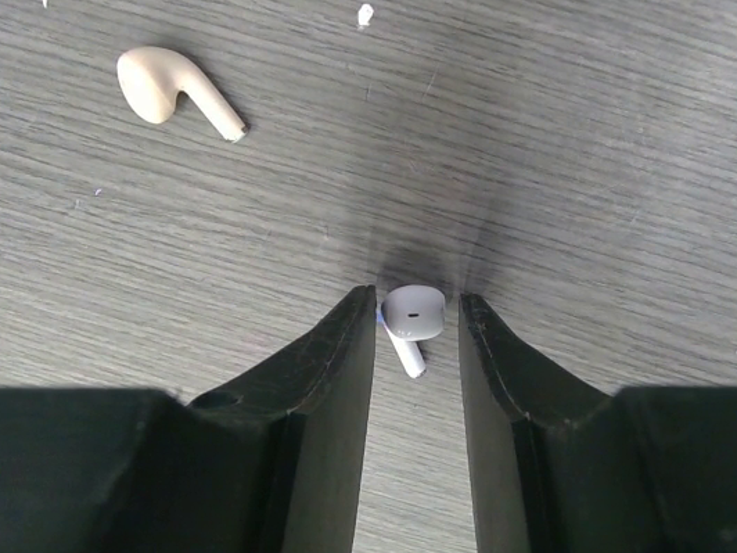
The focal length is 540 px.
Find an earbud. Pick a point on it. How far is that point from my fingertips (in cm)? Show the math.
Where the fingertips would meet: pixel (414, 309), depth ≈ 14.9 cm
Earbud: pixel (412, 309), depth ≈ 14.7 cm
Forward = object depth - fingertip depth = 14.7 - 14.9 = -0.2 cm
Right of the fingertips ≈ -0.1 cm
Down from the fingertips ≈ 0.0 cm
Total distance = √(forward² + right² + down²) = √((-0.2)² + (-0.1)² + 0.0²) = 0.2 cm
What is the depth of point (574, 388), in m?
0.081
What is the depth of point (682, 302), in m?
0.146
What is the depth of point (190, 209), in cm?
15.1
